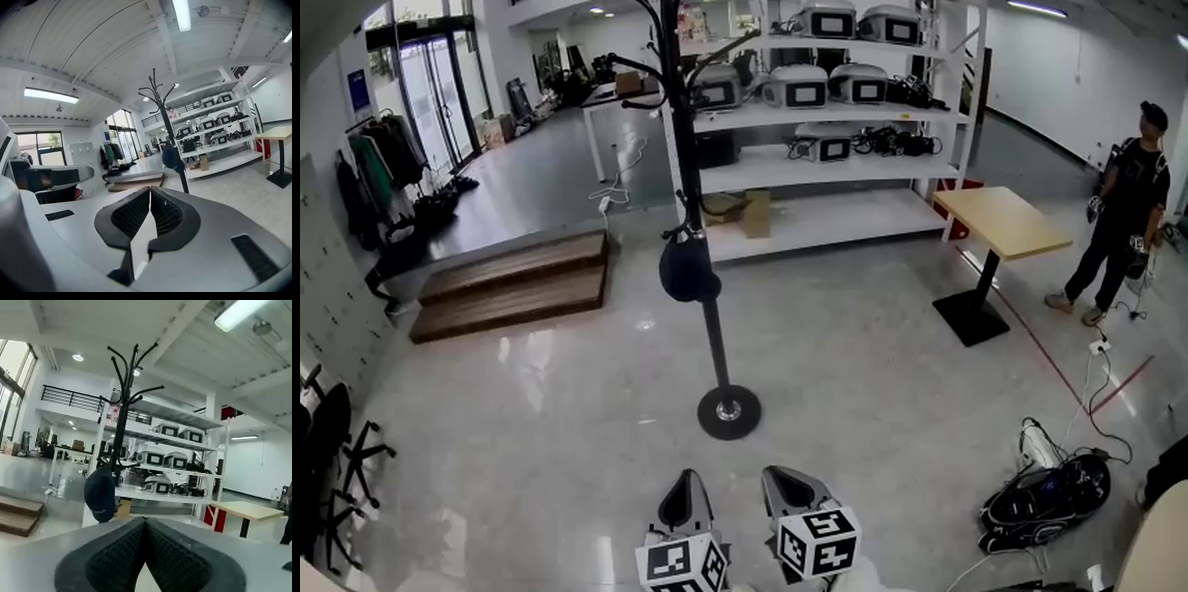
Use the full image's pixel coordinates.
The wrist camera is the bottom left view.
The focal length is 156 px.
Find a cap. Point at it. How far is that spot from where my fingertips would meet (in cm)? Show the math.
Where the fingertips would meet: pixel (151, 514), depth ≈ 11.0 cm
Cap: pixel (99, 489), depth ≈ 62.2 cm
Ahead = object depth - fingertip depth = 62.2 - 11.0 = 51.2 cm
Right of the fingertips ≈ -17.7 cm
Down from the fingertips ≈ 14.2 cm
Distance = √(ahead² + right² + down²) = √(51.2² + (-17.7)² + 14.2²) = 56.0 cm
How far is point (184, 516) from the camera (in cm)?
255.3
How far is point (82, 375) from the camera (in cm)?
622.7
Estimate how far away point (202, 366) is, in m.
2.548
